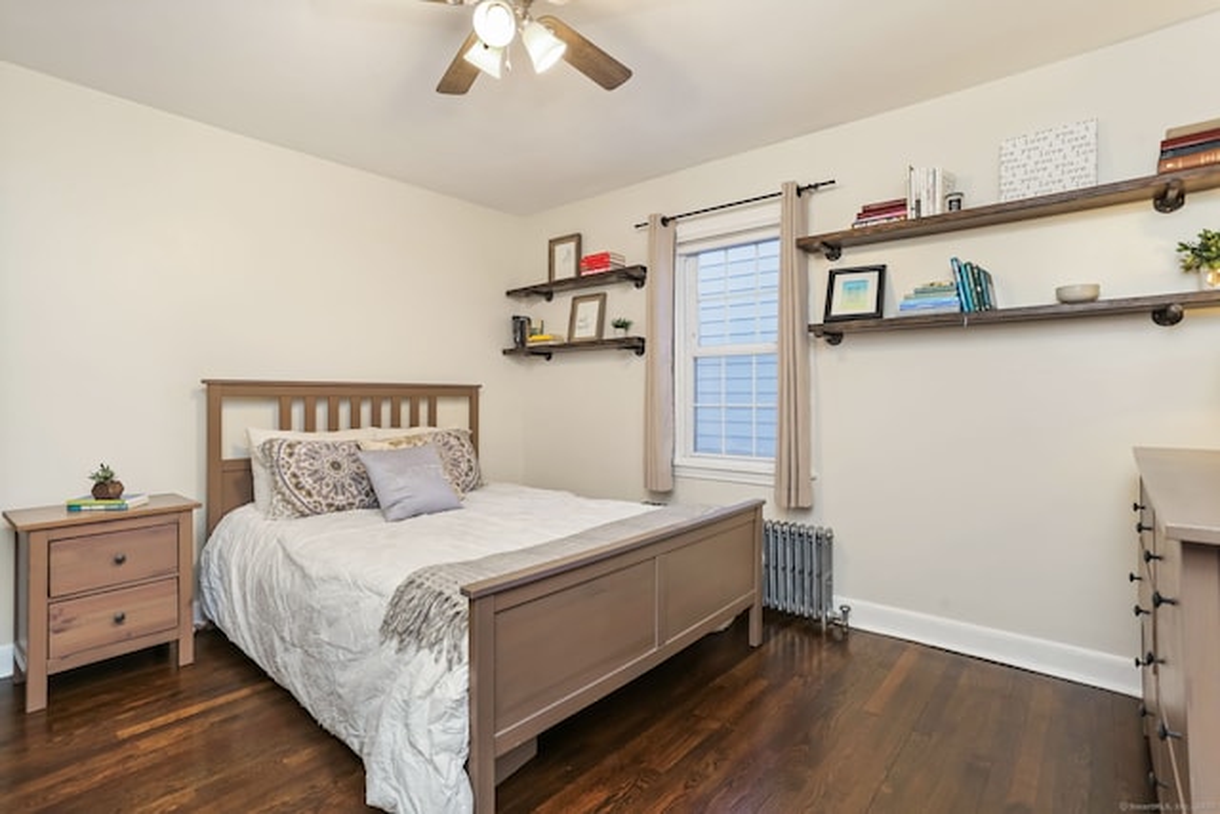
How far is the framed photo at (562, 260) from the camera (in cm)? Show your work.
Edge pixels: (564, 235), (564, 280)
Real span ≈ 32.2 cm
Span in the image = 280 - 235 = 45 px
Focal length ≈ 590 px
Distance = focal length × real span / span in the image = 590 × 32.2 / 45 = 422.2 cm
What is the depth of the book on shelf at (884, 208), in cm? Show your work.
Edge pixels: (855, 217), (908, 208)
Real span ≈ 25.1 cm
Span in the image = √((908 - 855)² + (217 - 208)²) = 54 px
Distance = focal length × real span / span in the image = 590 × 25.1 / 54 = 274.2 cm
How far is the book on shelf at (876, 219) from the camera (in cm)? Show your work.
Edge pixels: (854, 221), (906, 215)
Real span ≈ 24.6 cm
Span in the image = √((906 - 854)² + (221 - 215)²) = 52 px
Distance = focal length × real span / span in the image = 590 × 24.6 / 52 = 279.1 cm
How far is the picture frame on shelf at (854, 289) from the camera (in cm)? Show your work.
Edge pixels: (826, 293), (884, 293)
Real span ≈ 28.8 cm
Span in the image = 884 - 826 = 58 px
Distance = focal length × real span / span in the image = 590 × 28.8 / 58 = 293.0 cm
